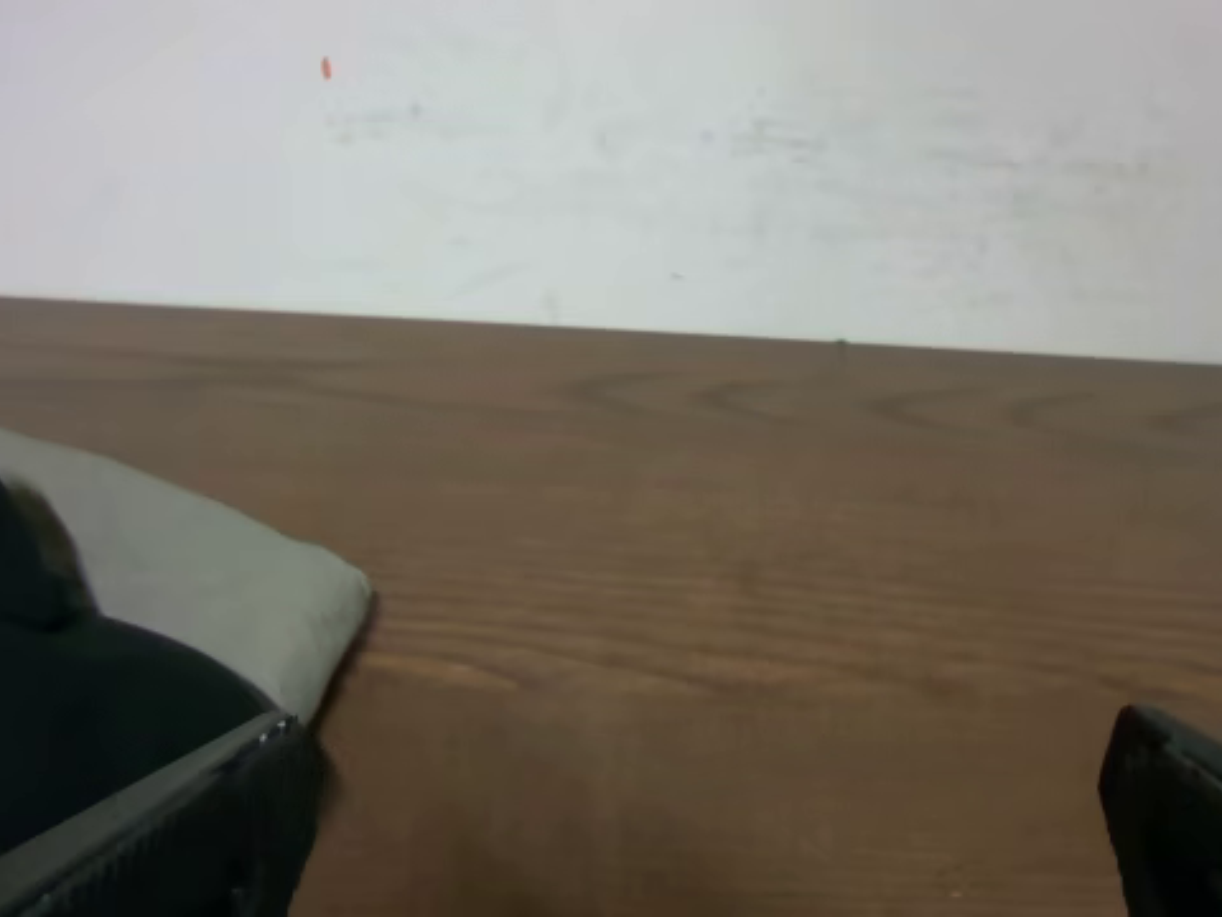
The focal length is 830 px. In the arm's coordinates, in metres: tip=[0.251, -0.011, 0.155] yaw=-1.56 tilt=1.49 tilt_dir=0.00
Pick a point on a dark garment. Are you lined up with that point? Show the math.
Dark garment: at (44, 701)
Where the gripper would land if it went straight down: below the picture
Error right in the picture: about -0.146 m
Error up in the picture: about 0.074 m
Picture right, in the arm's axes = (cos(yaw), sin(yaw)) = (cos(-1.56), sin(-1.56)) = (0.011, -1.000)
Picture up, in the arm's axes = (-sin(yaw), cos(yaw)) = (1.000, 0.011)
Move = error right * picture right + error up * picture up = -0.146 * (0.011, -1.000) + 0.074 * (1.000, 0.011) = (0.072, 0.147) m
Goal = tip + move = (0.251, -0.011) + (0.072, 0.147) = (0.323, 0.136) m
Distance to move = sqrt(0.072^2 + 0.147^2) = 0.164 m
Lined up (within 0.02 m)? 0.164 >= 0.02, so no
